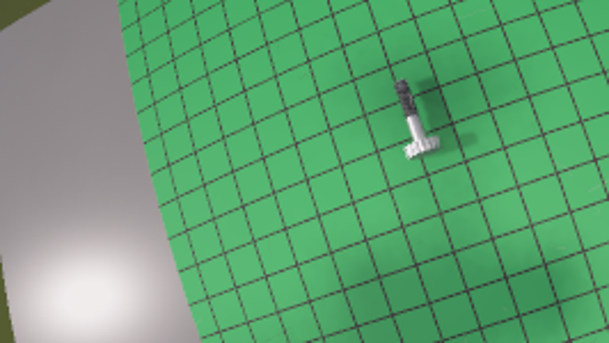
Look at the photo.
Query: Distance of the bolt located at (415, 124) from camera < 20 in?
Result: Yes
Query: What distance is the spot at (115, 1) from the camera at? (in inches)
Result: Maybe 15.3 in.
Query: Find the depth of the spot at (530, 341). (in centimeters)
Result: Maybe 26.0 cm.
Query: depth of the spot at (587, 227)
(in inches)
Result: Roughly 10.0 in from the viewpoint.
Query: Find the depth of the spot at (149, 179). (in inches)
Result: Looks like 14.2 in.
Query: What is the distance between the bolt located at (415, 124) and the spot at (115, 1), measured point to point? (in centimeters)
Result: Approximately 25.2 cm.
